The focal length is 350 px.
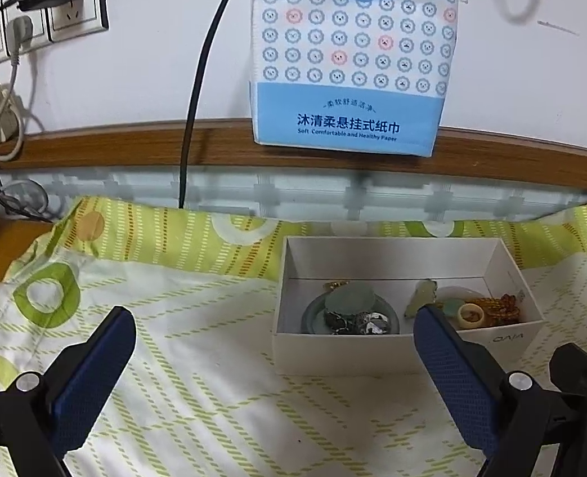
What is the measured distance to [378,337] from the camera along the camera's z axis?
189 millimetres

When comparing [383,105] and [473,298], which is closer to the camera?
[383,105]

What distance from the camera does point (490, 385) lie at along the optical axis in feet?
0.23

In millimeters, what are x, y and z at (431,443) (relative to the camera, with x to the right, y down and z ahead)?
(85, 126, 173)

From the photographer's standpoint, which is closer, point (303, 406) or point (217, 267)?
point (303, 406)

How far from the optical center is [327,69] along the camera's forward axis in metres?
0.22

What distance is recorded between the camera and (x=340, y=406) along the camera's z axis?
19.9 cm

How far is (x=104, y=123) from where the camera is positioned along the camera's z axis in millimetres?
345

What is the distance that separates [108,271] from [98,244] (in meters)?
0.04

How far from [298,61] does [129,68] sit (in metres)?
0.21

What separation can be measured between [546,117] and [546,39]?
8.7 cm

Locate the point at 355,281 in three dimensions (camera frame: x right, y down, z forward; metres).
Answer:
(0.052, 0.036, 0.285)

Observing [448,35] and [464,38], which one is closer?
[448,35]

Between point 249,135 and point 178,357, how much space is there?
198 mm

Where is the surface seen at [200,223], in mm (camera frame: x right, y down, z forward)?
(-88, -14, 321)

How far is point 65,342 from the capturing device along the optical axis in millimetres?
222

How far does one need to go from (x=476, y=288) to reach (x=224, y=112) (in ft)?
0.96

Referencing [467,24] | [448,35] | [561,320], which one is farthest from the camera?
[467,24]

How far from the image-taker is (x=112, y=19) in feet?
0.90

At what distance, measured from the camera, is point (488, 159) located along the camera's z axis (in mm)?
289

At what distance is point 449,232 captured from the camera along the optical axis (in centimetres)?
31.9

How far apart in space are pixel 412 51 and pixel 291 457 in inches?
10.69

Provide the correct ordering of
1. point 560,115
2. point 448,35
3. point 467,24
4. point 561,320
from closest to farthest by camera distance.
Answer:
1. point 448,35
2. point 561,320
3. point 467,24
4. point 560,115
